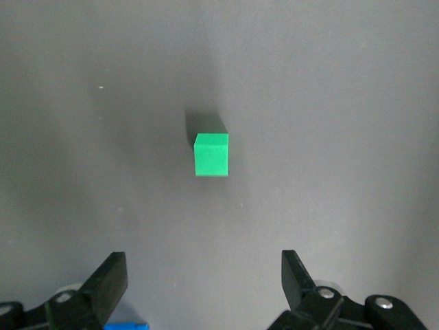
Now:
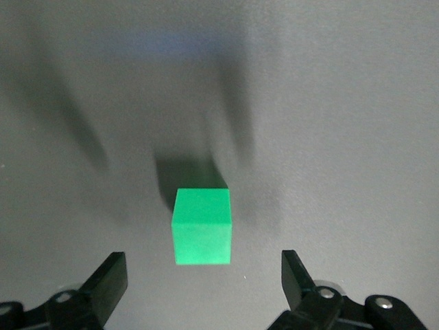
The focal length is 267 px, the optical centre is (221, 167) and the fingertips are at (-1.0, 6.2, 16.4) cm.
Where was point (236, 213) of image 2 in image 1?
[233, 151]
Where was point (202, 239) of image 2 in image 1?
[211, 156]
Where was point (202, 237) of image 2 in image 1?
[211, 155]
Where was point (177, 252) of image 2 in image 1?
[196, 166]
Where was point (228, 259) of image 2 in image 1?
[227, 171]
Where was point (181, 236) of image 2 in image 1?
[199, 155]
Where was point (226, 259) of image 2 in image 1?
[225, 171]
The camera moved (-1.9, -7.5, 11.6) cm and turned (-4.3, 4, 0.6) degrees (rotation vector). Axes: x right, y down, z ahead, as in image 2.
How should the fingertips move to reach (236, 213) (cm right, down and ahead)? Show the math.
In image 1: (233, 151)
Lens distortion: small
With the camera's turn undone = (233, 151) rotated by (4.3, -4, -0.6) degrees = (214, 131)
Parallax in y = 131 − 213 = -82 px
Pixels from centre = 131 − 167 = -36 px
Depth = (focal length × move down − pixels from centre × move ahead) ÷ parallax = (267 × (-7.5) − (-36) × 11.6) ÷ (-82) = (-2002.5 − (-417.6)) ÷ (-82) = -1584.9 ÷ (-82) = 19.3 cm
Right of the camera = (x − centre x) × depth ÷ focal length = (236 − 221) × 19.3 ÷ 267 = 1.1 cm
Down from the camera = (y − centre y) × depth ÷ focal length = (213 − 167) × 19.3 ÷ 267 = 3.3 cm
From the fingertips = (right, down, depth) − fingertips = (1.1, 3.3, 19.3) − (-1.0, 6.2, 16.4) = (2.1, -2.9, 2.9) cm
Would closing now pinch that exact spot? no
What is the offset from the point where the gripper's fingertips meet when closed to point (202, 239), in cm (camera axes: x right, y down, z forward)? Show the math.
In image 1: (211, 156)
Lens distortion: small
With the camera's turn undone = (211, 156) rotated by (4.3, -4, -0.6) degrees = (192, 136)
Parallax in y = 136 − 239 = -103 px
Pixels from centre = 136 − 167 = -31 px
Depth = (focal length × move down − pixels from centre × move ahead) ÷ parallax = (267 × (-7.5) − (-31) × 11.6) ÷ (-103) = (-2002.5 − (-359.6)) ÷ (-103) = -1642.9 ÷ (-103) = 16.0 cm
Right of the camera = (x − centre x) × depth ÷ focal length = (202 − 221) × 16.0 ÷ 267 = -1.1 cm
Down from the camera = (y − centre y) × depth ÷ focal length = (239 − 167) × 16.0 ÷ 267 = 4.3 cm
From the fingertips = (right, down, depth) − fingertips = (-1.1, 4.3, 16.0) − (-1.0, 6.2, 16.4) = (-0.1, -1.9, -0.4) cm
Would closing now pinch that exact spot? no
